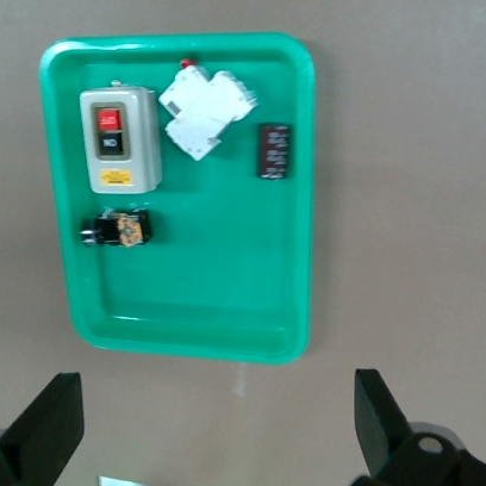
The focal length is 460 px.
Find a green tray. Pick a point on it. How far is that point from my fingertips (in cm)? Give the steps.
Where the fingertips would meet: at (221, 379), depth ≈ 16.4 cm
Green tray: at (198, 307), depth ≈ 51.9 cm
Forward = object depth - fingertip depth = 51.9 - 16.4 = 35.5 cm
Right of the fingertips ≈ -4.8 cm
Down from the fingertips ≈ 5.3 cm
Straight-line distance = √(forward² + right² + down²) = √(35.5² + (-4.8)² + 5.3²) = 36.2 cm
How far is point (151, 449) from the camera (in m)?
0.59
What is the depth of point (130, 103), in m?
0.42
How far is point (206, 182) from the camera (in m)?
0.47
